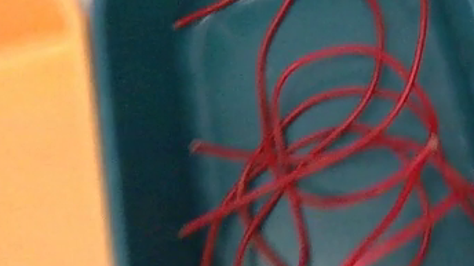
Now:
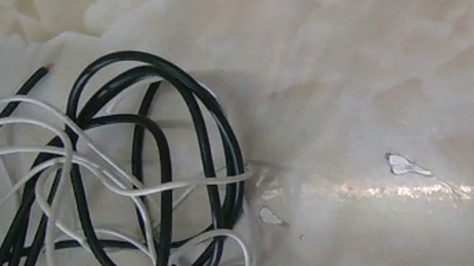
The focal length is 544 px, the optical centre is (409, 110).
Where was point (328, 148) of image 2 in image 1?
out of view
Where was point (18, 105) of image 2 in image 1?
out of view
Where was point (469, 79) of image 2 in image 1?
out of view
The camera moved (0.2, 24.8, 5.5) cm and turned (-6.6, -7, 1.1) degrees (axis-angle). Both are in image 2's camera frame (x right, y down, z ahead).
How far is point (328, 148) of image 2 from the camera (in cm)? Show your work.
Same point in image 1: out of view, so can't triangulate
Depth by eye ≈ 19.5 cm
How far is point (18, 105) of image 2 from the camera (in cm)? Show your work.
Same point in image 1: out of view, so can't triangulate
Depth by eye ≈ 22.3 cm
